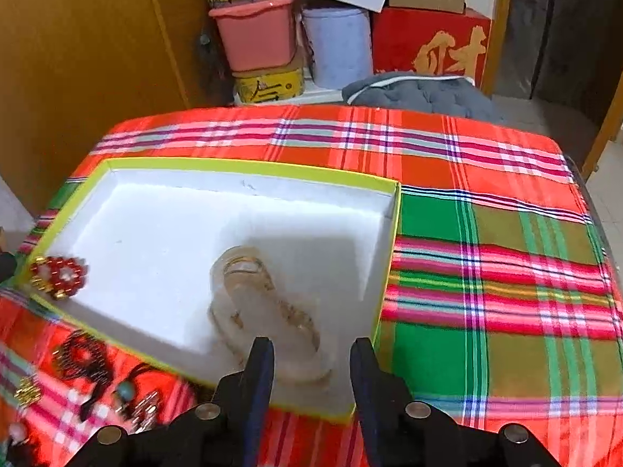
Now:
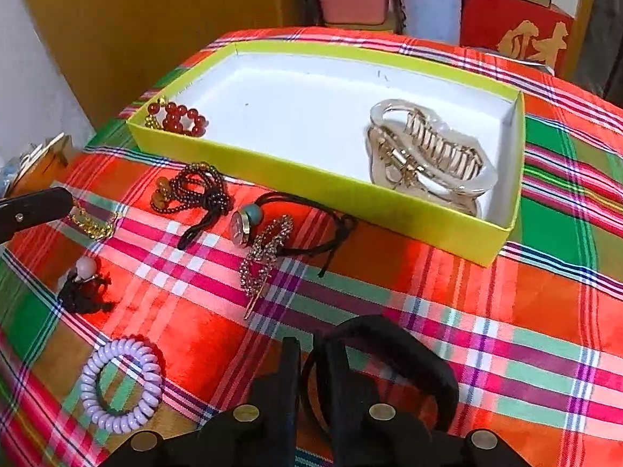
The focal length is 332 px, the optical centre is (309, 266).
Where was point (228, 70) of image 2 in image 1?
[106, 191]
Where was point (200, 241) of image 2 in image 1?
[95, 412]
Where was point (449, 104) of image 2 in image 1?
[321, 207]
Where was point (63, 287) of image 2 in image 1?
[7, 449]
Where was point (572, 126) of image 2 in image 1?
[476, 189]
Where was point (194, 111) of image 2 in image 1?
[72, 260]
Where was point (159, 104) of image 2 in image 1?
[39, 264]
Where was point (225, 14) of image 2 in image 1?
[126, 85]
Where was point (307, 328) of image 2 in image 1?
out of view
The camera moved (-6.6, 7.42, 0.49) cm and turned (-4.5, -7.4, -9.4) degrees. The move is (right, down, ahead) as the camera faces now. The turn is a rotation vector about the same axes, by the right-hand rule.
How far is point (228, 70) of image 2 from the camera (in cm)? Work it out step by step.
Match in image 1: (106, 191)
Lens distortion: too large to triangulate
Depth ≈ 29.1 cm
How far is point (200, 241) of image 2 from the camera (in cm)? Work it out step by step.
Match in image 1: (95, 412)
Lens distortion: too large to triangulate
Depth ≈ 18.8 cm
